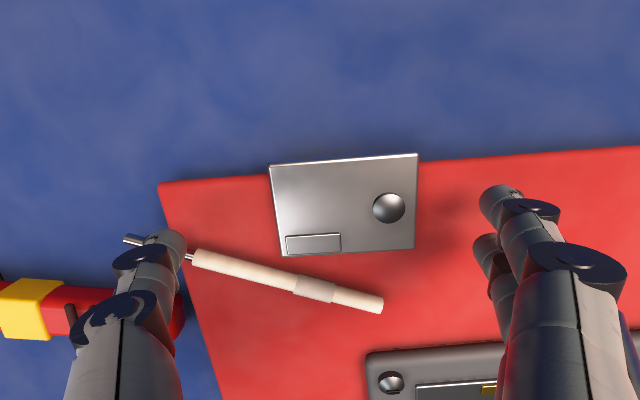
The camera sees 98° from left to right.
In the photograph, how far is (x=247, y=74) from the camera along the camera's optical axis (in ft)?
0.451

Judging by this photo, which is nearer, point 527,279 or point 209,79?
point 527,279

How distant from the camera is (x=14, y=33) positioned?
13.3 centimetres

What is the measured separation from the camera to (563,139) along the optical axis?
0.146 metres

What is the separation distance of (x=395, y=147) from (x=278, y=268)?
0.095 m

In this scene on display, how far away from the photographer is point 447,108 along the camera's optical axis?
0.463 feet

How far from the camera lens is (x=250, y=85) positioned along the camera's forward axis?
139 mm

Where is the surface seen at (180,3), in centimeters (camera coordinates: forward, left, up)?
(12.7, 6.4, 9.0)

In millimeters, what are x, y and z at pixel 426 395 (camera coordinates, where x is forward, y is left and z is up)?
(178, -68, -125)

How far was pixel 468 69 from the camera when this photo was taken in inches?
5.30

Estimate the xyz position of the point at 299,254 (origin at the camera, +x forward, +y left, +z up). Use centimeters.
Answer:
(15.1, 1.1, -3.0)

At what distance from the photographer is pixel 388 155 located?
0.437 feet

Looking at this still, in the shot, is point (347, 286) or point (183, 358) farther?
point (183, 358)

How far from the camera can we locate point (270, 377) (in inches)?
7.74

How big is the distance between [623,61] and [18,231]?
345 millimetres

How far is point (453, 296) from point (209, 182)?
0.156 m

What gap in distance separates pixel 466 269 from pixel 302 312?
10.1 cm

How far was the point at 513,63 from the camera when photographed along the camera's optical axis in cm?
13.3

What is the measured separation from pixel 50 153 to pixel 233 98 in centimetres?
10.9

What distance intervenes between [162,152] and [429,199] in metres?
0.146

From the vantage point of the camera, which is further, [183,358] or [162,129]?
[183,358]

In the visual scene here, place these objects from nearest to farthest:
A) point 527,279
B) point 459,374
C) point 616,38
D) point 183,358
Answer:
point 527,279, point 616,38, point 459,374, point 183,358

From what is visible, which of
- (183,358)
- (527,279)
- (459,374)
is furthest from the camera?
(183,358)
